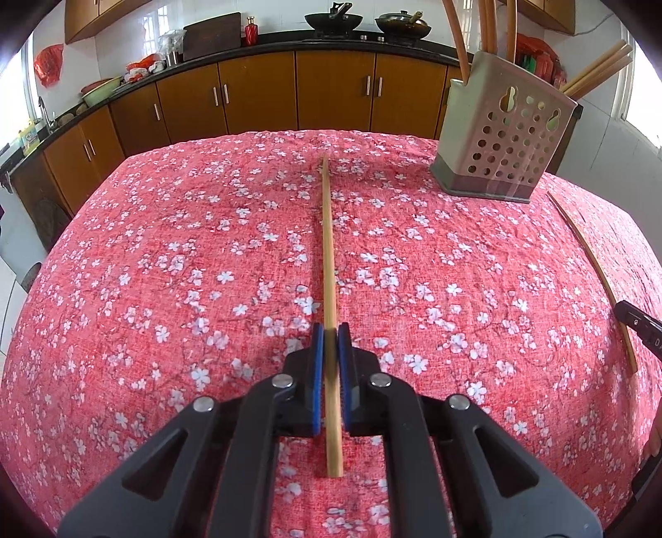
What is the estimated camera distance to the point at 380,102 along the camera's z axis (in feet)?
3.502

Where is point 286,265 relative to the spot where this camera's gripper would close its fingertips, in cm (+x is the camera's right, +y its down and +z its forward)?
(-2.7, -3.8, 2.9)

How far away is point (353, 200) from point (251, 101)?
3.971ft

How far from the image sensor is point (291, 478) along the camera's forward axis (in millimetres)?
84

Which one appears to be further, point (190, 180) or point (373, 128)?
point (373, 128)

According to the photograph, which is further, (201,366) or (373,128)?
(373,128)

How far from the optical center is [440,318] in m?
0.137

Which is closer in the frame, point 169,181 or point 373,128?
point 169,181

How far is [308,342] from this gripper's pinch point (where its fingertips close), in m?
0.012

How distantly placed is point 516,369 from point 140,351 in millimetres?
226

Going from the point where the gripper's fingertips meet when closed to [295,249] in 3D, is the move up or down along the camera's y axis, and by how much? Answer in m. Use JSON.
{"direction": "up", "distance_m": 0.049}

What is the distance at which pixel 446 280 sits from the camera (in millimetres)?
155

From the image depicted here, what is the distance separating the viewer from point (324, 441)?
9.6 cm

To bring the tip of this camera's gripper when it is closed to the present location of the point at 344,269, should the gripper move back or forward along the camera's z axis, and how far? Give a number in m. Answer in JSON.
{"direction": "forward", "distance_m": 0.028}

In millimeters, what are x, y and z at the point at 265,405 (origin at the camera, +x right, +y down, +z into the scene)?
(-19, 39, 65)

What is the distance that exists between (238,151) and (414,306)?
25.6 centimetres

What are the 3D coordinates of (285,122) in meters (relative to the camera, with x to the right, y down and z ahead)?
(-0.230, -0.762, 1.143)

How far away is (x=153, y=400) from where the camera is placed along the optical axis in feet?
0.326

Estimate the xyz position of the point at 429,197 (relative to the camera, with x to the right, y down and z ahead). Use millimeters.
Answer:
(91, -67, 214)

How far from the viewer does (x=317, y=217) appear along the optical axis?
19.1cm

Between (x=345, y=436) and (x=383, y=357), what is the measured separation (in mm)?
45

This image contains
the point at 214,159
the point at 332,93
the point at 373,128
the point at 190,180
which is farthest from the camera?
the point at 373,128

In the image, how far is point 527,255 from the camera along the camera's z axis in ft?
0.561

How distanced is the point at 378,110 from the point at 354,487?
1394mm

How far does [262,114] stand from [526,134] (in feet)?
4.151

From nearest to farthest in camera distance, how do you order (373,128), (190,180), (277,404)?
(277,404), (190,180), (373,128)

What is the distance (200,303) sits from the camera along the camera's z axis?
140mm
